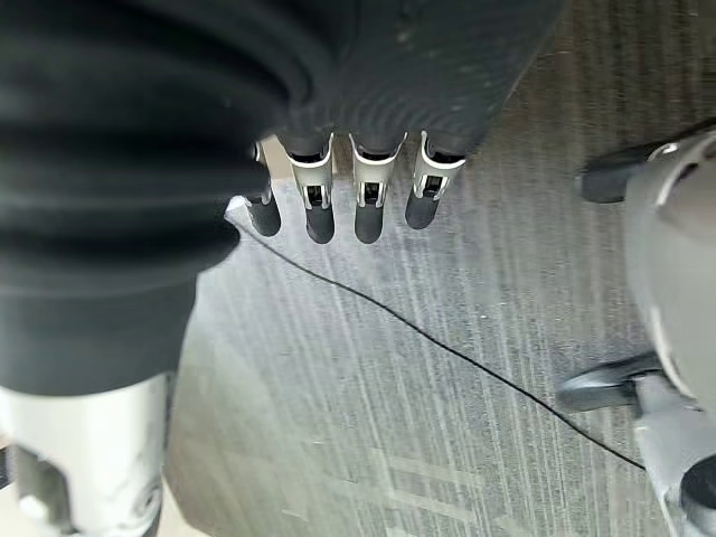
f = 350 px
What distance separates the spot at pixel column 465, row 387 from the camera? 754 millimeters
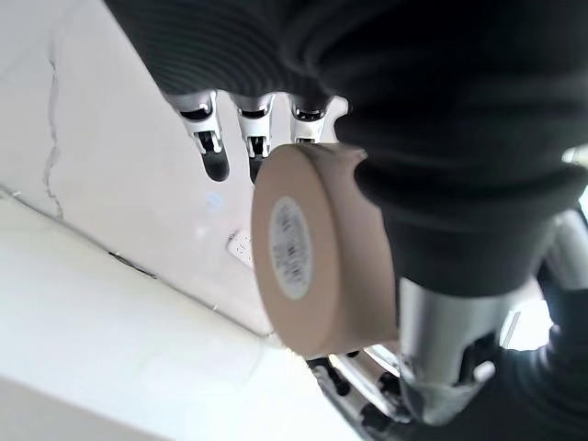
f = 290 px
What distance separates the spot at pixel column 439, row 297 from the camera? 68 millimeters
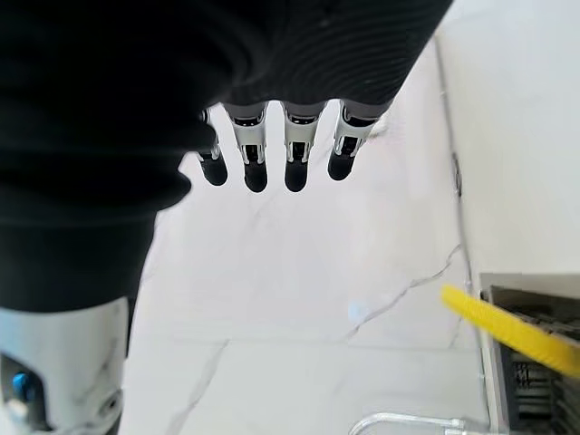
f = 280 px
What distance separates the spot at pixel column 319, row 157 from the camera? 853 millimeters
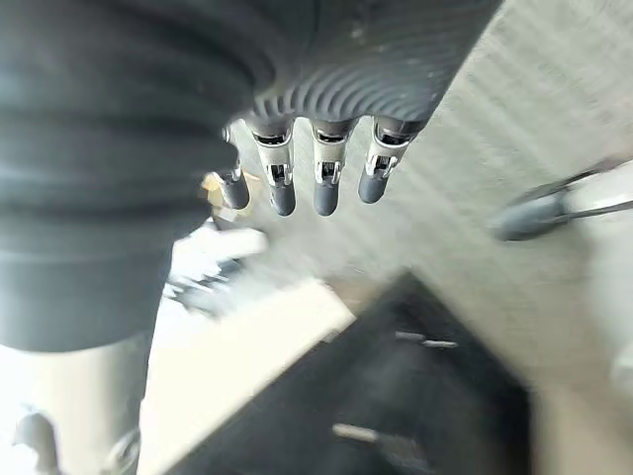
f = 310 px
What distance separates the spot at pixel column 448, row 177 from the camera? 591 millimeters
